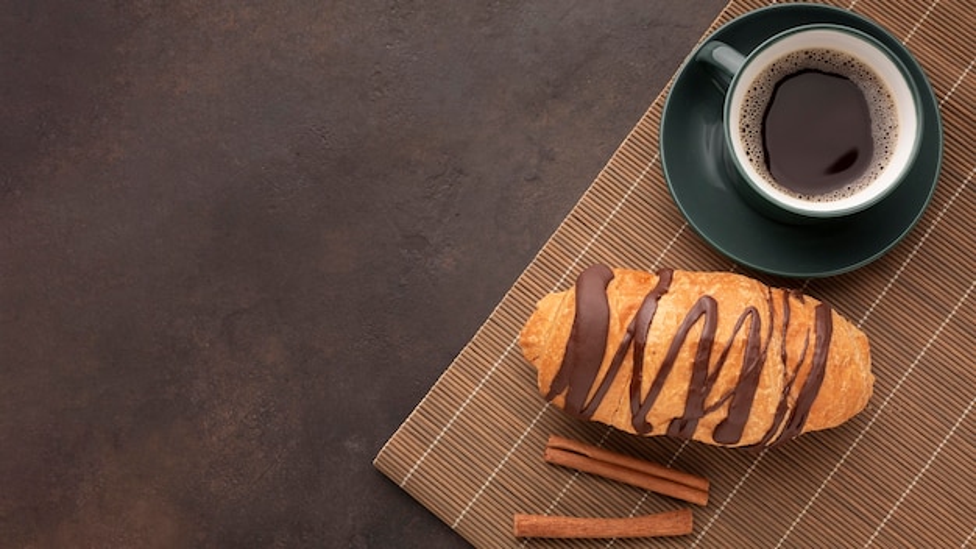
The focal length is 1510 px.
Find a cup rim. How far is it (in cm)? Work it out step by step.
Pixel: (841, 203)
Endpoints: (811, 217), (839, 25)
Apparent size = √((839 - 811)² + (217 - 25)²) = 194 px
Physical size ≈ 8.1 cm
Distance = focal length · physical size / apparent size = 1510 · 8.1 / 194 = 63.0 cm
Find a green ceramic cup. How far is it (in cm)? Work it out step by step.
Pixel: (823, 60)
Endpoints: (694, 61), (919, 144)
Apparent size = √((919 - 694)² + (144 - 61)²) = 240 px
Physical size ≈ 10.1 cm
Distance = focal length · physical size / apparent size = 1510 · 10.1 / 240 = 63.5 cm
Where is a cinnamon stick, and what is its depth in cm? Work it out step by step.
Pixel: (604, 526)
Endpoints: (515, 527), (691, 524)
Apparent size = √((691 - 515)² + (527 - 524)²) = 176 px
Physical size ≈ 8.1 cm
Distance = focal length · physical size / apparent size = 1510 · 8.1 / 176 = 69.5 cm
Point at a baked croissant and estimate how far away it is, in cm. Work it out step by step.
Pixel: (697, 356)
Endpoints: (523, 337), (872, 375)
Apparent size = √((872 - 523)² + (375 - 337)²) = 351 px
Physical size ≈ 15.0 cm
Distance = focal length · physical size / apparent size = 1510 · 15.0 / 351 = 64.5 cm
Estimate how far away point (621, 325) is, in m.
0.64
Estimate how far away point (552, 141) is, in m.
0.74
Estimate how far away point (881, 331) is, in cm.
68.9
